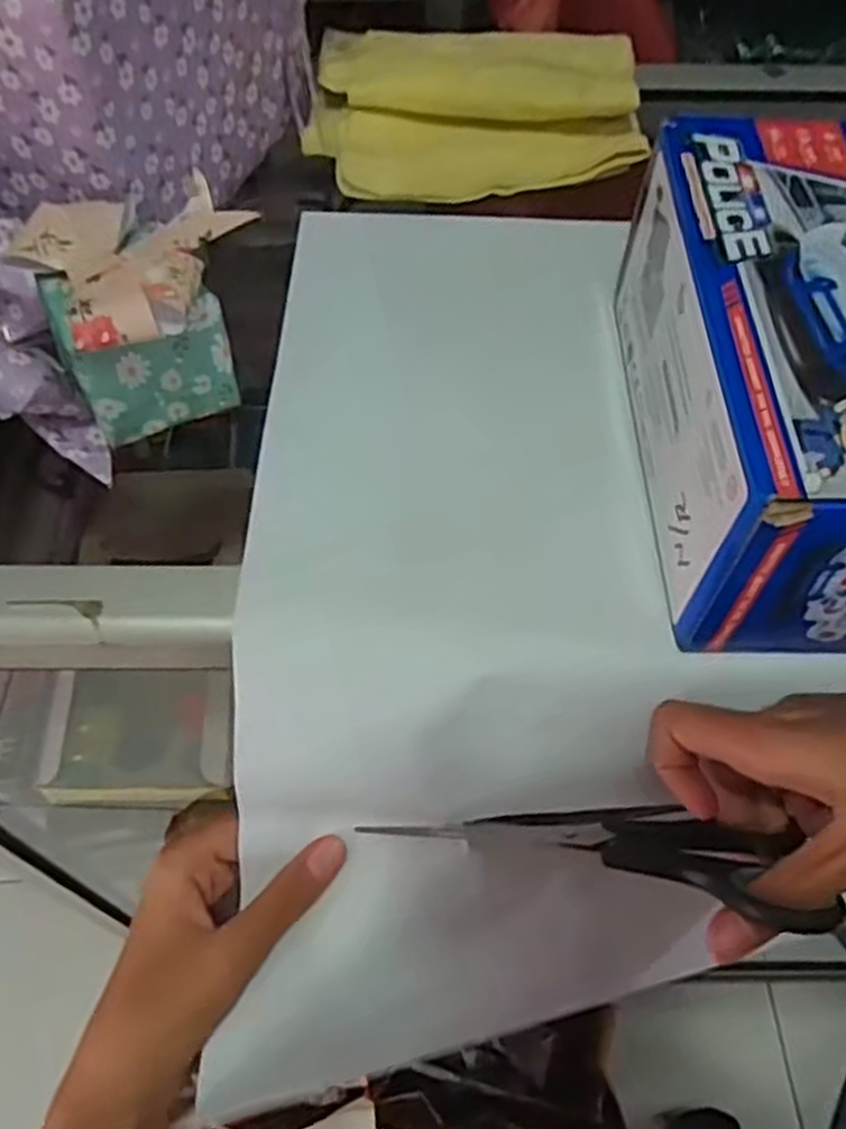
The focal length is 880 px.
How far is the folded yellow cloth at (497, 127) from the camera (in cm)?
46.0
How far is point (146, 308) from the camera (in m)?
0.315
